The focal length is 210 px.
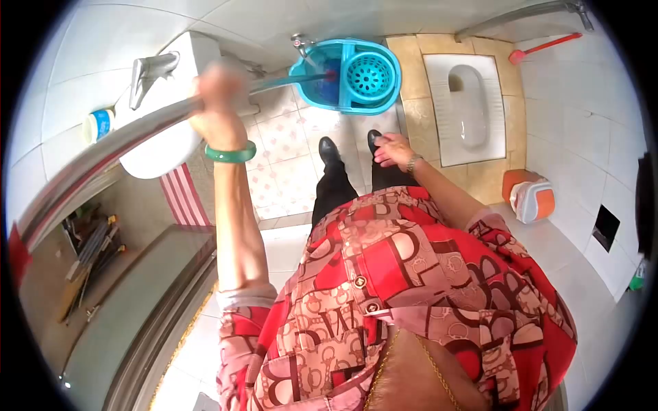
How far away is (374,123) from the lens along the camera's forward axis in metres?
1.012

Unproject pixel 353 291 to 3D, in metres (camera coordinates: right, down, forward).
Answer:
(0.022, 0.080, 0.184)

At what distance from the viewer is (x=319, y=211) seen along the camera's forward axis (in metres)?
0.613

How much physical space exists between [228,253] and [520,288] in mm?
322

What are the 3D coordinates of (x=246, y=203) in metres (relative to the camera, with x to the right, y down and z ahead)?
(-0.108, -0.002, 0.260)

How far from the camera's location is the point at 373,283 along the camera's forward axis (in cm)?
18.5

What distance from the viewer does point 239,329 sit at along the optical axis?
0.192m

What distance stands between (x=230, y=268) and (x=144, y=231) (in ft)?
5.889

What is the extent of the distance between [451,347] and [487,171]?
3.672ft

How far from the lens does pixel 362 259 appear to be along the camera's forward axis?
205 mm

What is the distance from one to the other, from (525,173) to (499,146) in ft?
1.004

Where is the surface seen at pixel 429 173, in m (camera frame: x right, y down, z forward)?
(0.187, -0.059, 0.362)

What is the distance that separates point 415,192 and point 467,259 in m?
0.246

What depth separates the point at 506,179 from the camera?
0.852 metres

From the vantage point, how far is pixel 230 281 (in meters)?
0.245

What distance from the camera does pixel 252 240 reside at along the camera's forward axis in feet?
0.875

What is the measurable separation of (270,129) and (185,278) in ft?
2.918

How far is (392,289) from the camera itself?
0.174 metres
